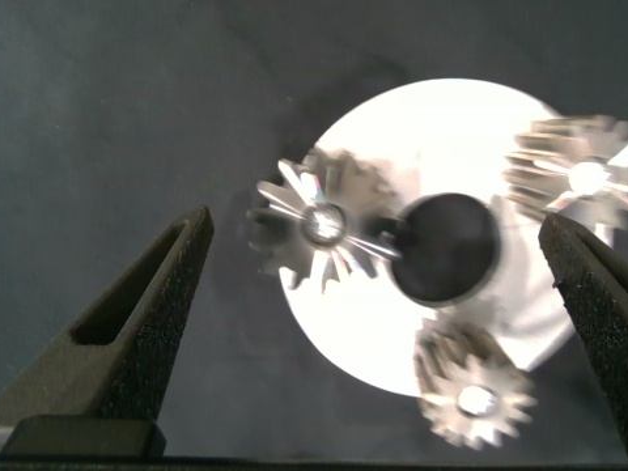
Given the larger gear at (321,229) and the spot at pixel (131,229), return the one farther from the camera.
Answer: The spot at pixel (131,229)
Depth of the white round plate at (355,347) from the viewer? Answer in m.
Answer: About 0.19 m
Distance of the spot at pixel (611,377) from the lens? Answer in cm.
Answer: About 9 cm
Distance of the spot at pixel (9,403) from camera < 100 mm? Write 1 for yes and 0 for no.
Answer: 1
